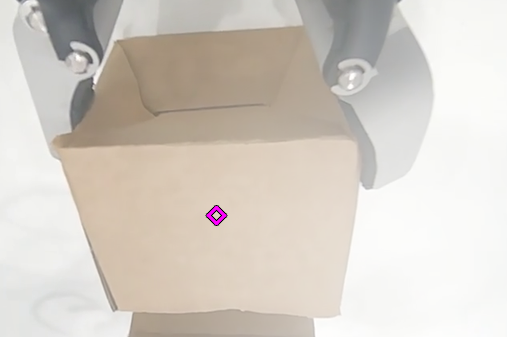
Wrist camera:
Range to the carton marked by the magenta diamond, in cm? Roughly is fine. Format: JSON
{"value_cm": 11}
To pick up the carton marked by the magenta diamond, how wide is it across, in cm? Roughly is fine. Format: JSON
{"value_cm": 8}
